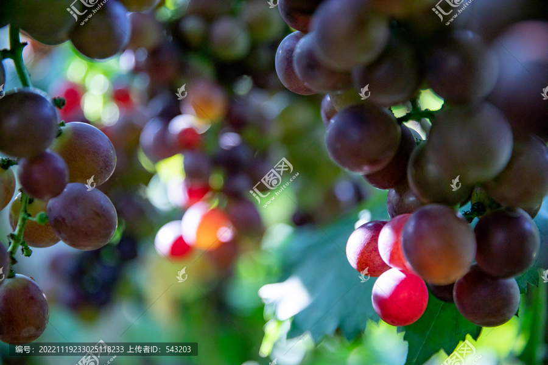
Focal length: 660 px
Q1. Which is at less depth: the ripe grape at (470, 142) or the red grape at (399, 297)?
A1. the ripe grape

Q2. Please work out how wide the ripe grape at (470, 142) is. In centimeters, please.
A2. 2.1cm

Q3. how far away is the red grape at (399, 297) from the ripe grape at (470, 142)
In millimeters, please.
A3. 53mm

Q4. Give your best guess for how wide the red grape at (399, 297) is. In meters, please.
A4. 0.017m

